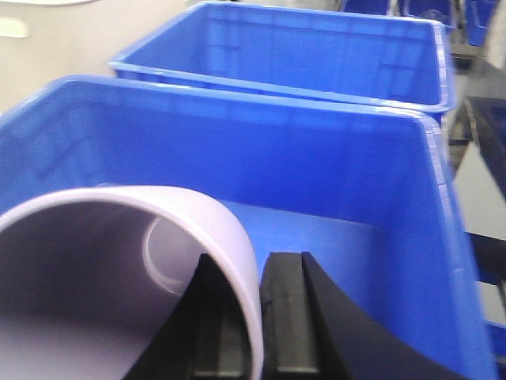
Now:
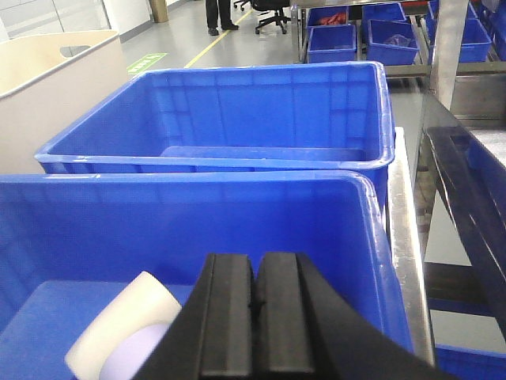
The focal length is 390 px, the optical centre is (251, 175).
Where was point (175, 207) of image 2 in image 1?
[242, 126]
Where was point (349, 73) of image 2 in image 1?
[406, 29]
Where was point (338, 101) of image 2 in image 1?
[390, 56]
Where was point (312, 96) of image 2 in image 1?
[365, 48]
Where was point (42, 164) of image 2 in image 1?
[116, 71]
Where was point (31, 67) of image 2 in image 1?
out of view
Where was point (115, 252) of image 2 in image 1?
[175, 162]
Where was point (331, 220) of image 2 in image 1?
[386, 156]
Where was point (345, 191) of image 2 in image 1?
[408, 128]
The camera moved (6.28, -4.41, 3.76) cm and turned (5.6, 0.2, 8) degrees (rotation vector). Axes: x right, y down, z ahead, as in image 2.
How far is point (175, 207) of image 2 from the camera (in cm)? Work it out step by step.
Match in image 1: (242, 126)
Lens distortion: small
Without the rotation = (242, 126) rotated by (-5.6, -0.2, -8) degrees = (237, 166)
Shift in x = 237 - 175 = 62 px
Pixels from centre = 237 - 251 = -14 px
Depth = (focal length * move right - pixels from centre * move ahead) / shift = (390 * 6.28 - (-14) * 3.76) / 62 = (2449.2 - (-52.64)) / 62 = 2501.84 / 62 = 40.4 cm
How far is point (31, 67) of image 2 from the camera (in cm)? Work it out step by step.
Match in image 1: out of view, so can't triangulate
Depth by eye ~ 80.1 cm
